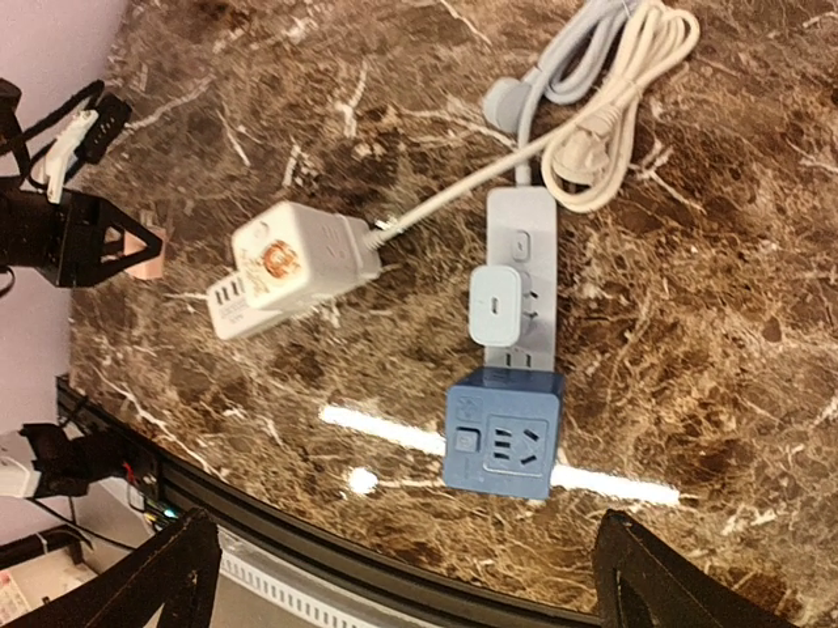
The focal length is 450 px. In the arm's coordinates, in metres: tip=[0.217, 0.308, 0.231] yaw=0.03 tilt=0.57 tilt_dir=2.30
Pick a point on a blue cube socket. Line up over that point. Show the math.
Blue cube socket: pixel (502, 411)
Where the gripper would land: (512, 413)
Gap right in the image ≈ -0.005 m
Gap up in the image ≈ 0.000 m
Image right, in the arm's axes = (cos(yaw), sin(yaw)) = (cos(0.03), sin(0.03)) = (1.000, 0.030)
Image up, in the arm's axes = (-sin(yaw), cos(yaw)) = (-0.030, 1.000)
Move = gap right × image right + gap up × image up = -0.005 × (1.000, 0.030) + 0.000 × (-0.030, 1.000) = (-0.005, 0.000) m
New position = tip + move = (0.217, 0.308) + (-0.005, 0.000) = (0.212, 0.308) m
Length of the move = √((-0.005)² + 0.000²) = 0.005 m
Already lined up (within 0.02 m)? 0.005 < 0.02, so yes
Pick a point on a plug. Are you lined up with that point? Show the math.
Plug: pixel (301, 255)
Where the gripper would land: (512, 413)
Gap right in the image ≈ -0.120 m
Gap up in the image ≈ 0.084 m
Image right, in the arm's axes = (cos(yaw), sin(yaw)) = (cos(0.03), sin(0.03)) = (1.000, 0.030)
Image up, in the arm's axes = (-sin(yaw), cos(yaw)) = (-0.030, 1.000)
Move = gap right × image right + gap up × image up = -0.120 × (1.000, 0.030) + 0.084 × (-0.030, 1.000) = (-0.123, 0.080) m
New position = tip + move = (0.217, 0.308) + (-0.123, 0.080) = (0.094, 0.388) m
Length of the move = √((-0.123)² + 0.080²) = 0.147 m
Lined up (within 0.02 m)? 0.147 ≥ 0.02, so no
